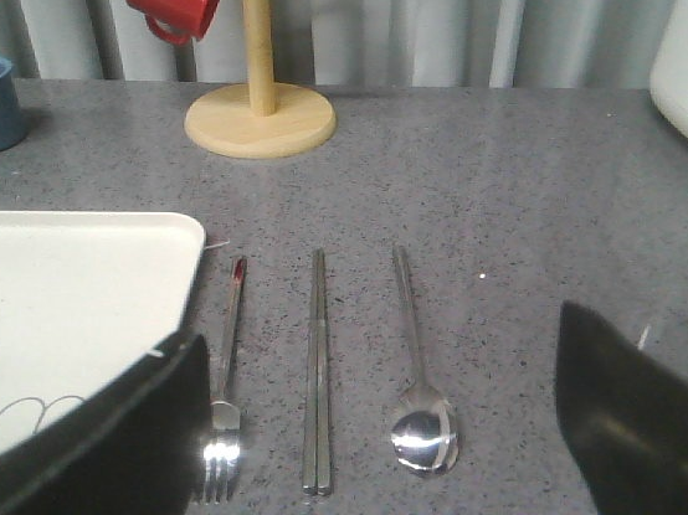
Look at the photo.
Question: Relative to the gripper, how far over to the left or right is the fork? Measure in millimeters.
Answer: 83 to the left

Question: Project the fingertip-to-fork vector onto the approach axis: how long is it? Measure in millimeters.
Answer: 155

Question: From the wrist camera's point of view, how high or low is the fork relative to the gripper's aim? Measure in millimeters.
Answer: 160 down

